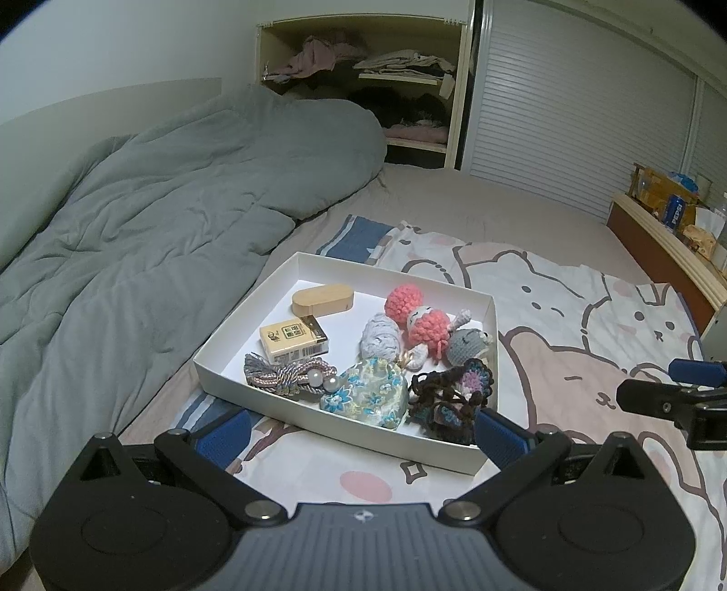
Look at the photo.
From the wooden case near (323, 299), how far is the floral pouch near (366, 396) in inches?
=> I get 7.2 inches.
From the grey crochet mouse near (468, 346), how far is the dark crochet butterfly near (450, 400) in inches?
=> I get 3.9 inches.
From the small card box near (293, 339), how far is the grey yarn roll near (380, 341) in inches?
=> I get 4.0 inches.
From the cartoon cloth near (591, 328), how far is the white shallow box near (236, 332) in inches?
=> I get 22.3 inches.
